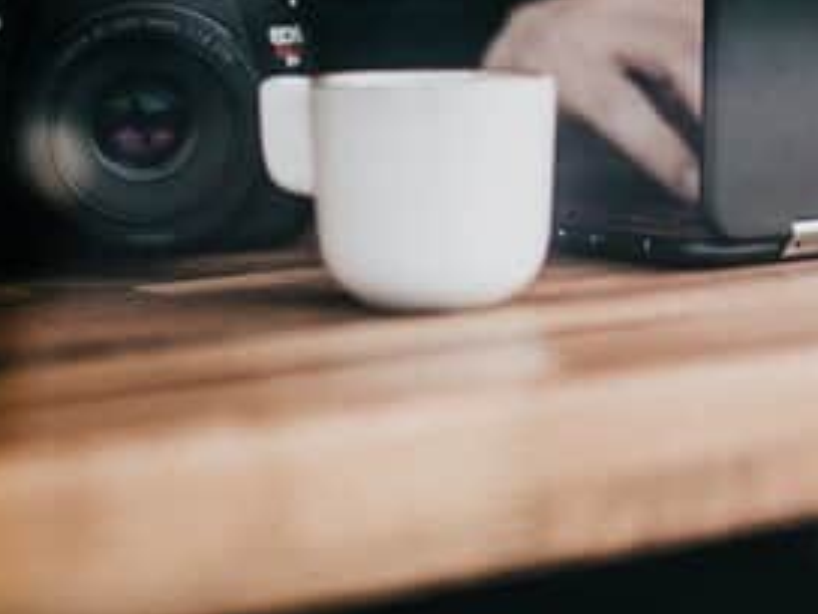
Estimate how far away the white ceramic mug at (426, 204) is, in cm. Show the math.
Edge pixels: (265, 170), (555, 170)
True size ≈ 8.2 cm
Apparent size = 555 - 265 = 290 px
Focal length ≈ 2000 px
Depth = focal length * true size / apparent size = 2000 * 8.2 / 290 = 56.6 cm
